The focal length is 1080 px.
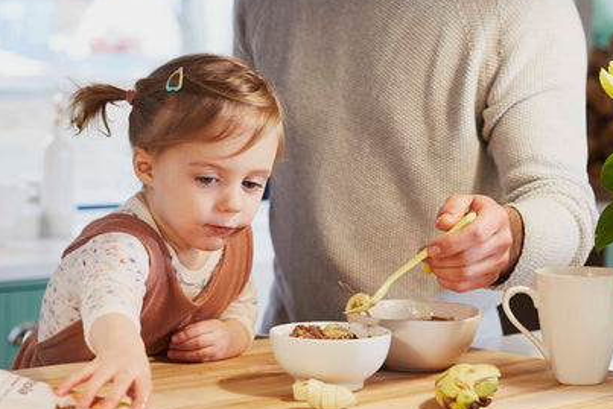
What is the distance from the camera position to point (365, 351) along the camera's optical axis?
1212 mm

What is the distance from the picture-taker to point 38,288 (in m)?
2.40

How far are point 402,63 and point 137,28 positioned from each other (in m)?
1.80

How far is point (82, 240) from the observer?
58.8 inches

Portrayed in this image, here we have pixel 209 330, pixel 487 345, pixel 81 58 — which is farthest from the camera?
pixel 81 58

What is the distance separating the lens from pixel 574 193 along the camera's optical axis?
5.33 ft

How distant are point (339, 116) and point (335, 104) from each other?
0.02 metres

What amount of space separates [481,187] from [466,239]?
54 centimetres

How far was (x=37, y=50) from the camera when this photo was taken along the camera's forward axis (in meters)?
3.34

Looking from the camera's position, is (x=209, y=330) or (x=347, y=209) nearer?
(x=209, y=330)

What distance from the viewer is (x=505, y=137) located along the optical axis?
172cm

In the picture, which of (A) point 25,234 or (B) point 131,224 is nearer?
(B) point 131,224

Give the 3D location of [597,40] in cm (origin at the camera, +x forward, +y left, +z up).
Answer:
(434, -118, 67)

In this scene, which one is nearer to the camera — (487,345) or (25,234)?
(487,345)

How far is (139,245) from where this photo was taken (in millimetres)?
1455

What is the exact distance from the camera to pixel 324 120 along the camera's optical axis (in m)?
1.94

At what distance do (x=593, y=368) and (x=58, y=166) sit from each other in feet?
5.92

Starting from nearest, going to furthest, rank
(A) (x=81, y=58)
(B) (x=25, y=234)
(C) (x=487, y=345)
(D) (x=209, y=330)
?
(D) (x=209, y=330)
(C) (x=487, y=345)
(B) (x=25, y=234)
(A) (x=81, y=58)

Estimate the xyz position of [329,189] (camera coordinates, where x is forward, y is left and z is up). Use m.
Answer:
(1.92, -0.04, 0.03)

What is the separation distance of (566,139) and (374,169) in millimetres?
352

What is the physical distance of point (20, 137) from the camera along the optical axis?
3338 millimetres

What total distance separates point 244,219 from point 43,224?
4.58 ft

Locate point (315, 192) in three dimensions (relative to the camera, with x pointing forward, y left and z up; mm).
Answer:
(1941, -17, 22)
